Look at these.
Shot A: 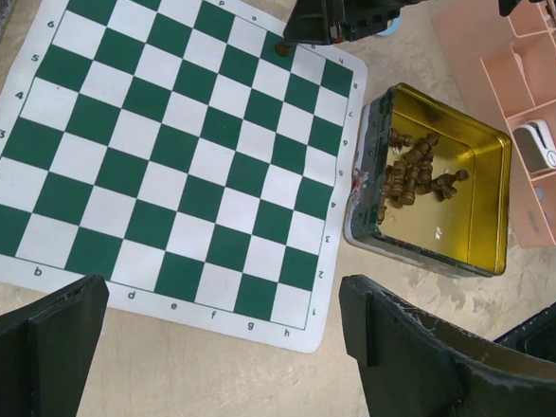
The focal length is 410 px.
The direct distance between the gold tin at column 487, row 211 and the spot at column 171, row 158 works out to 14.3 inches.
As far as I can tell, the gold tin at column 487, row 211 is 19.2 inches from the camera.
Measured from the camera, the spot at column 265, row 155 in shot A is 16.1 inches away.
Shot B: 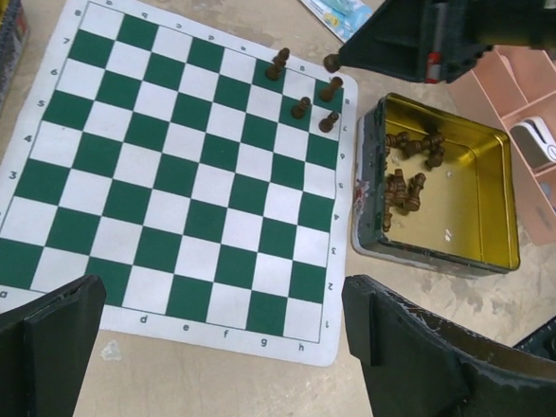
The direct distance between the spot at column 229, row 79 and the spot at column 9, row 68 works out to 8.3 inches.
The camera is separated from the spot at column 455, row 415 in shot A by 2.9 inches.
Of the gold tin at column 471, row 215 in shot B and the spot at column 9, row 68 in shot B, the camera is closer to the spot at column 9, row 68 in shot B.
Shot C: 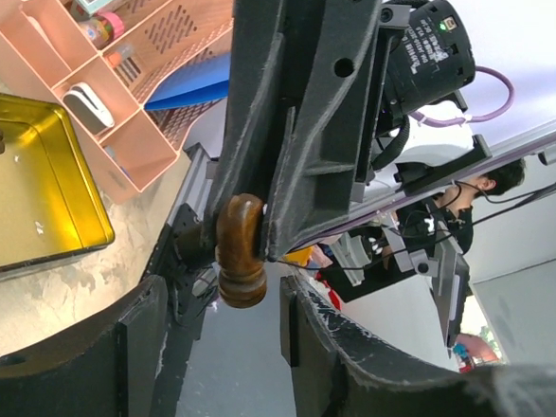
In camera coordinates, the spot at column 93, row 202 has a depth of 17.3 inches.
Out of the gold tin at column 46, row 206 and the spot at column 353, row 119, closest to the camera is the spot at column 353, row 119.
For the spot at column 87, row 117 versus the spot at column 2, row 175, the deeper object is the spot at column 87, row 117.
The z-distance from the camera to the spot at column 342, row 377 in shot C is 2.5 inches.
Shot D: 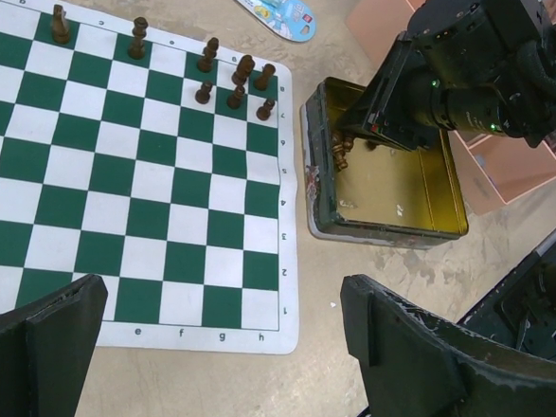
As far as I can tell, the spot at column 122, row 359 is 12.4 inches from the camera.
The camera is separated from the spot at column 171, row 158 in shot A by 14.5 inches.
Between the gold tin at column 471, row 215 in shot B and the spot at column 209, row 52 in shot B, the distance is 14.2 inches.
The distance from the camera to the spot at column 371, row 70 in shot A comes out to 19.4 inches.
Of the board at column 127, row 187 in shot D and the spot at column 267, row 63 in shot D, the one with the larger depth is the spot at column 267, row 63 in shot D.
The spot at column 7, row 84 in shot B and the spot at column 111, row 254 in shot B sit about 7.1 inches from each other.
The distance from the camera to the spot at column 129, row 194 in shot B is 14.4 inches.
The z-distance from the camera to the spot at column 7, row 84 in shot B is 13.7 inches.
